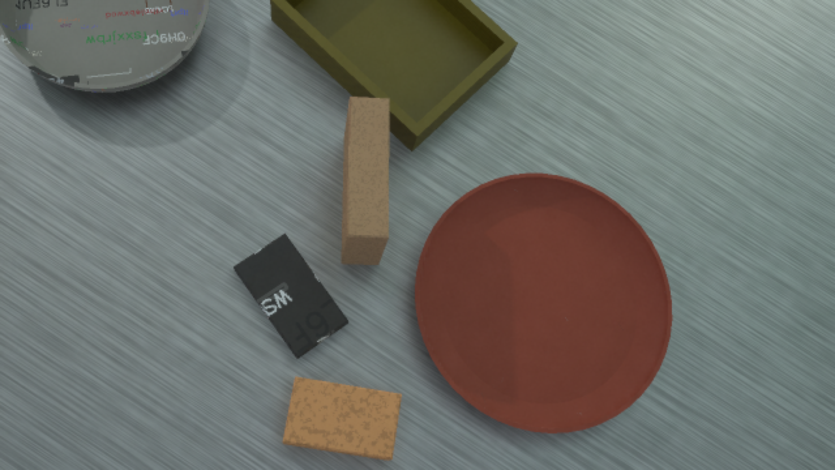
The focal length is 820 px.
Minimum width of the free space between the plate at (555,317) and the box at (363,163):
0.7 inches
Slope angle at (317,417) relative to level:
0°
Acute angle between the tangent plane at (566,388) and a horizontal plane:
0°
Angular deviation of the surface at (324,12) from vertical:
90°
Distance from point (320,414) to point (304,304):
2.2 inches
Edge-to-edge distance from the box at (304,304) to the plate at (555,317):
1.3 inches
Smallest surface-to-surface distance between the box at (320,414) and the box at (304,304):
0.4 inches
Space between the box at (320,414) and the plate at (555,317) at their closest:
0.9 inches
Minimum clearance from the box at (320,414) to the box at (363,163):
2.4 inches
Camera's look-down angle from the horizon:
71°
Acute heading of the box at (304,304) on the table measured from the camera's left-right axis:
53°
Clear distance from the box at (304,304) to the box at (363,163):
0.6 inches
